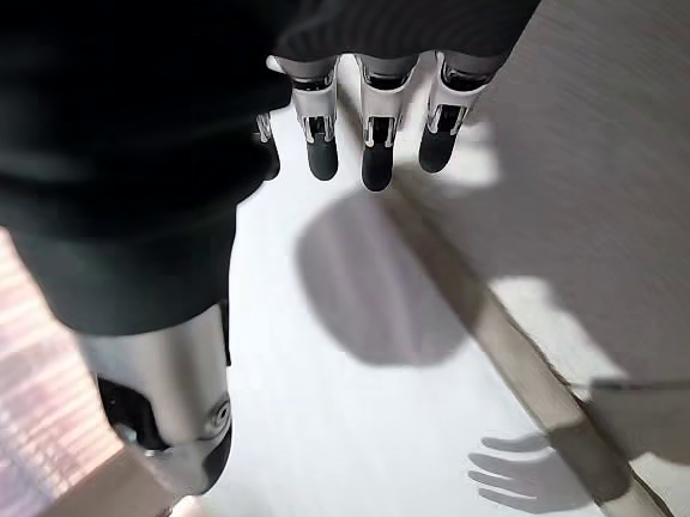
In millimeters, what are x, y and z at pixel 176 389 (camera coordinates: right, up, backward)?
(-32, -25, -70)

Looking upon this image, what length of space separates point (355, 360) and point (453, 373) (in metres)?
0.092

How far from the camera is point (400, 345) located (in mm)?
322

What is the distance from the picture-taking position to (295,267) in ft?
1.163

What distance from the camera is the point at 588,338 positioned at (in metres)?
0.264

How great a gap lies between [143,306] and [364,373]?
0.314 meters

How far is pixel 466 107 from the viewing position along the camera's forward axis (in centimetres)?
14.0

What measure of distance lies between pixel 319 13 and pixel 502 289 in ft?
0.852

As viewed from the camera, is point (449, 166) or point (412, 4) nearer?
point (412, 4)

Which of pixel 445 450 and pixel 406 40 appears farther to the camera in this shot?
pixel 445 450

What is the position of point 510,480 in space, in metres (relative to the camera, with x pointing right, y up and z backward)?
(0.134, -0.180, -0.307)

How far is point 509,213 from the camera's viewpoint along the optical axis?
26.1cm

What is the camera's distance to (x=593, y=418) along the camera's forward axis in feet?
0.929

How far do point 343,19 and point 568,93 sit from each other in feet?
0.655

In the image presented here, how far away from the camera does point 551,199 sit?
244mm

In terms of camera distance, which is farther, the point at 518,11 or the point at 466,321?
the point at 466,321

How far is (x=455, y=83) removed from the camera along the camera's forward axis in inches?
4.95
